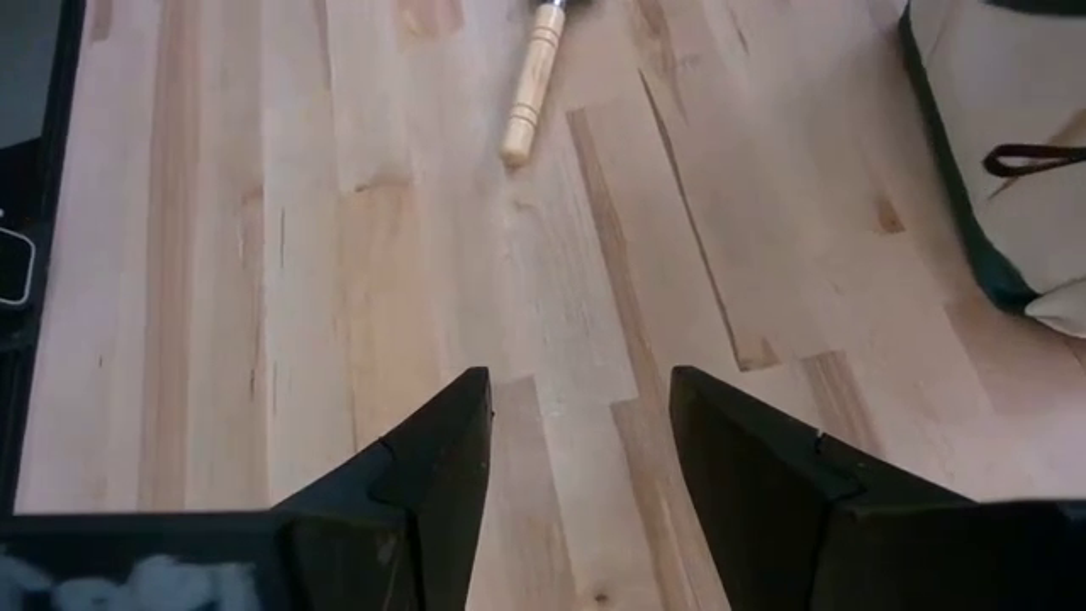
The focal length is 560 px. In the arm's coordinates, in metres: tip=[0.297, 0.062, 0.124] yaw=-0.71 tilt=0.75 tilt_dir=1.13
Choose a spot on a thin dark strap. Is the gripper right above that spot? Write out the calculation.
Thin dark strap: at (1042, 158)
Spot straight below the gripper: (641, 455)
Gap right in the picture: about 0.144 m
Gap up in the picture: about 0.091 m
Picture right, in the arm's axes = (cos(yaw), sin(yaw)) = (cos(-0.71), sin(-0.71)) = (0.758, -0.652)
Picture up, in the arm's axes = (-sin(yaw), cos(yaw)) = (0.652, 0.758)
Move = gap right * picture right + gap up * picture up = 0.144 * (0.758, -0.652) + 0.091 * (0.652, 0.758) = (0.168, -0.025) m
Goal = tip + move = (0.297, 0.062) + (0.168, -0.025) = (0.465, 0.037) m
Distance to move = sqrt(0.168^2 + (-0.025)^2) = 0.170 m
Lined up (within 0.02 m)? 0.170 >= 0.02, so no
